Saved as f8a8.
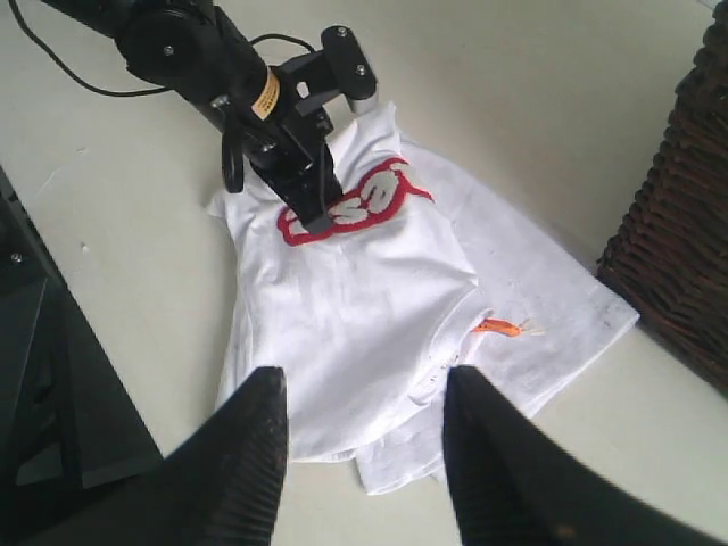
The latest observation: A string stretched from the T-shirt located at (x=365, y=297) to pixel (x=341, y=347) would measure 4.6 centimeters.
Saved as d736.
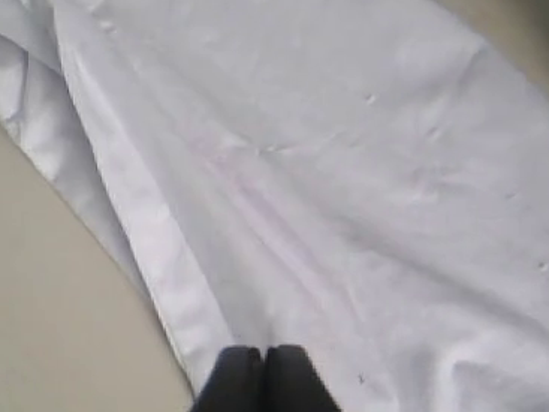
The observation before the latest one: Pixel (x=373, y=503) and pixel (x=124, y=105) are 47.7 centimeters apart.
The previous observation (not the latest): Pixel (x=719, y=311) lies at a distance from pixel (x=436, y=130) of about 29.2 centimeters.
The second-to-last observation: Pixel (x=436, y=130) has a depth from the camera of 55.2 centimeters.
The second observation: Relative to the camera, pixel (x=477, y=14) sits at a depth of 35.0 centimeters.
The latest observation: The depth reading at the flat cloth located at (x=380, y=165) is 33.5 centimeters.
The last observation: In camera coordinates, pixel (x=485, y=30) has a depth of 34.8 centimeters.
